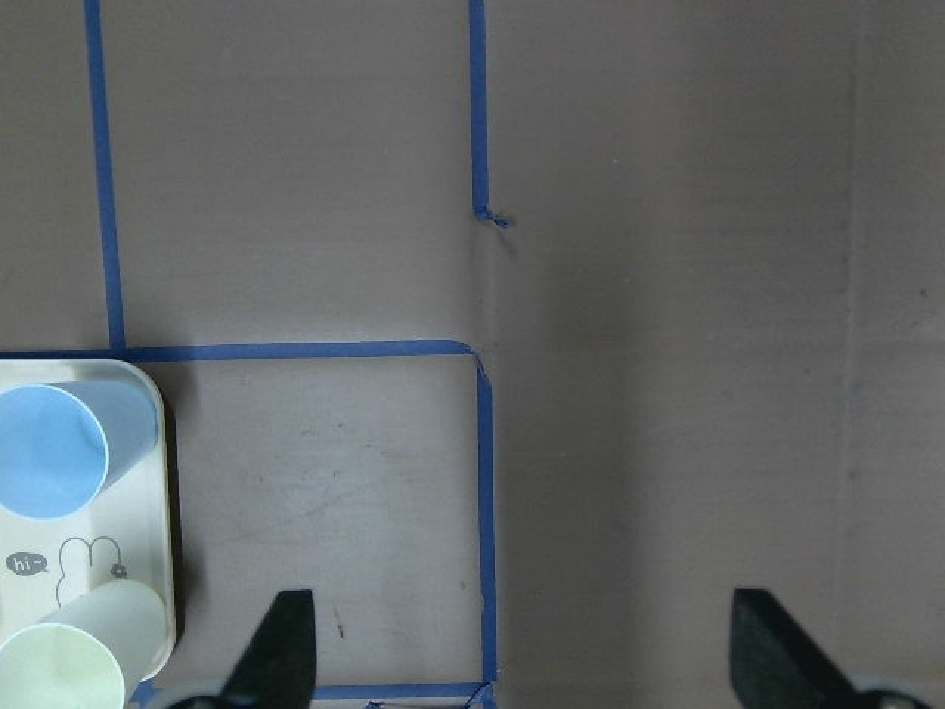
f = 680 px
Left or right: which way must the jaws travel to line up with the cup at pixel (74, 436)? left
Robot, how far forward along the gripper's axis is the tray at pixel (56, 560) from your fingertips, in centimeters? ~29.4 centimeters
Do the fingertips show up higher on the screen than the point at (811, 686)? yes
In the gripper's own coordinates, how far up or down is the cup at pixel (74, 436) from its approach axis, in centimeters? 2.7 centimeters down
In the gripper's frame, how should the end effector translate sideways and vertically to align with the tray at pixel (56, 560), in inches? 11.9 inches to the left, 4.6 inches down
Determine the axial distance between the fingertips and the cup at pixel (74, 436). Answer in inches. ~11.2 inches
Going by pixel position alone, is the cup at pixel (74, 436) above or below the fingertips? above
